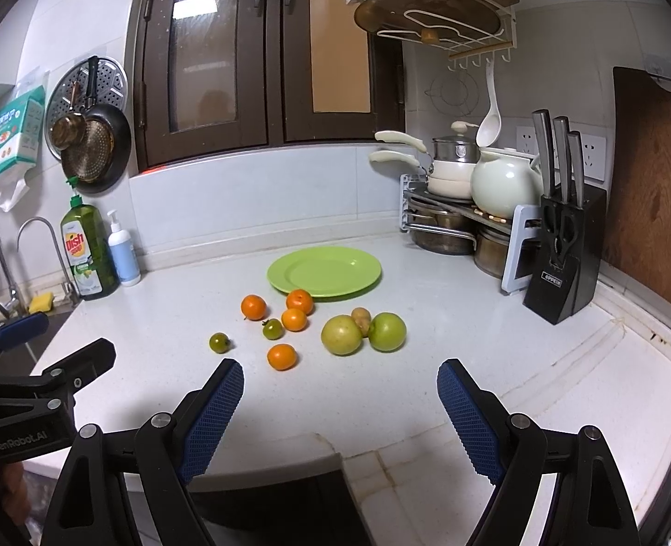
When the spot at pixel (514, 74) and the spot at pixel (431, 85) are compared by distance to the camera, the closer is the spot at pixel (514, 74).
Measured point to point, the spot at pixel (498, 292) and the spot at pixel (431, 85) are 56.7 cm apart.
From the look of it, the spot at pixel (275, 396) is 29.3 cm from the camera.
Along the camera's viewing axis, the spot at pixel (170, 370) is 32.4 cm out.
The depth of the spot at pixel (498, 292) is 47.3 cm.
